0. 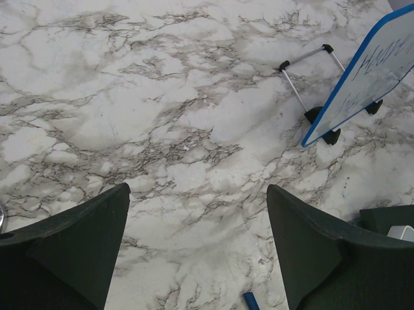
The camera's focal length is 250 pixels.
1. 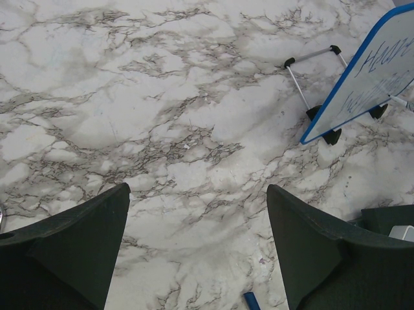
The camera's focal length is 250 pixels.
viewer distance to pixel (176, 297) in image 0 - 32 cm
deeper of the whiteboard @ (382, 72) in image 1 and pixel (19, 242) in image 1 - The whiteboard @ (382, 72) in image 1
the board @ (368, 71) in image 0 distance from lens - 33 cm
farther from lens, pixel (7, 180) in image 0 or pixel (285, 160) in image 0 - Pixel (285, 160) in image 0
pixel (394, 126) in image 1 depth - 52 cm
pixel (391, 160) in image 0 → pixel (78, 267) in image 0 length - 57 cm
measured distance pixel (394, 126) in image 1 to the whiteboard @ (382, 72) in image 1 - 22 cm
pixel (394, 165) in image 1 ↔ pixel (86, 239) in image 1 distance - 57 cm
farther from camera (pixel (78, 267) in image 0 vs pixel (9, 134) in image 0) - Pixel (9, 134) in image 0
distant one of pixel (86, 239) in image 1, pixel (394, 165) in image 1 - Pixel (394, 165) in image 1
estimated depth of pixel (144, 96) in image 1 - 37 cm
